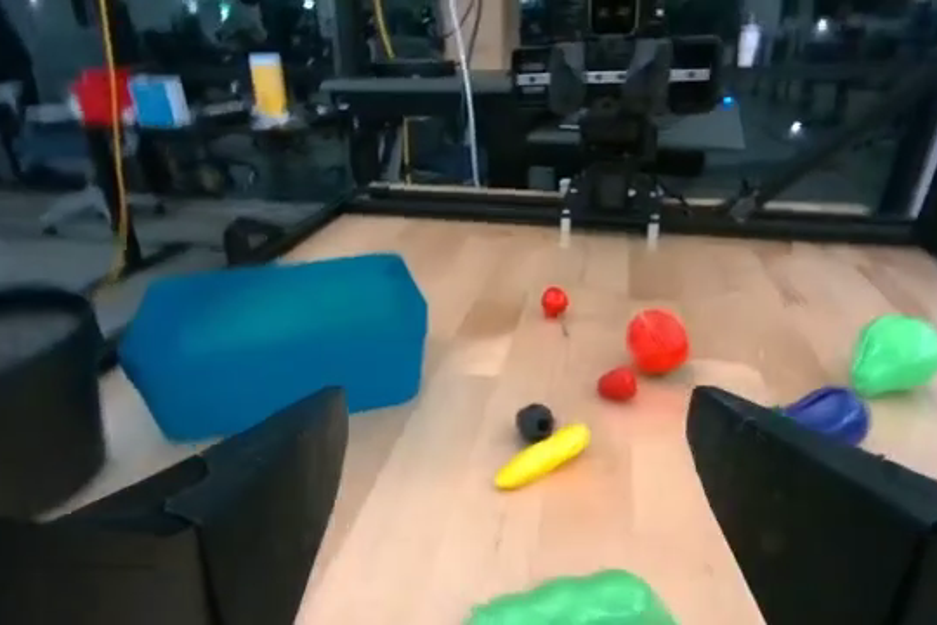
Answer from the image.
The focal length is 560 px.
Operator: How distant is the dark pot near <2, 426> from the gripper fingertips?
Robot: 273 mm
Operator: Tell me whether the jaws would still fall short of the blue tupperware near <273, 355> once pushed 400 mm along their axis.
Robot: no
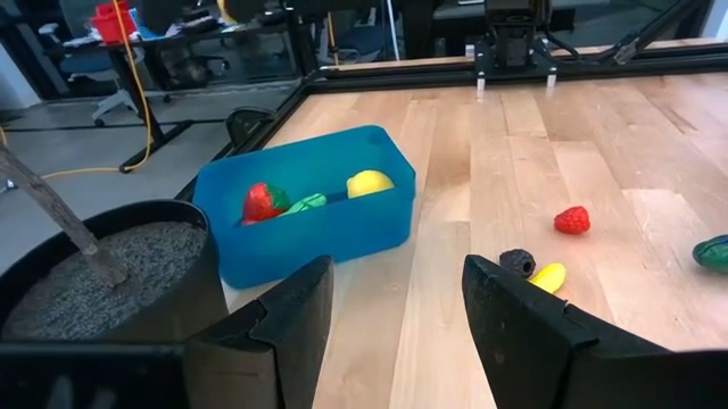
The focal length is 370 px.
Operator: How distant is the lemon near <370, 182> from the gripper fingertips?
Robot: 234 mm
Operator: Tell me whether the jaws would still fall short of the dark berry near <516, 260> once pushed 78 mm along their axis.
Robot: yes
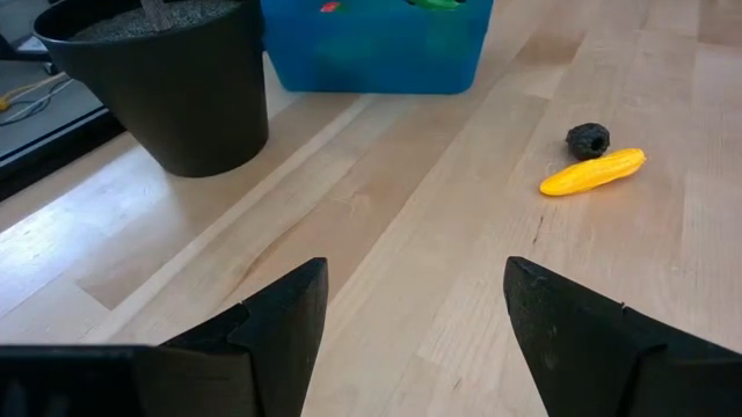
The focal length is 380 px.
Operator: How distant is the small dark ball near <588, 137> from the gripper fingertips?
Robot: 182 mm
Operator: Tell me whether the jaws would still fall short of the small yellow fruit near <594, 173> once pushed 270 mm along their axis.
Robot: no
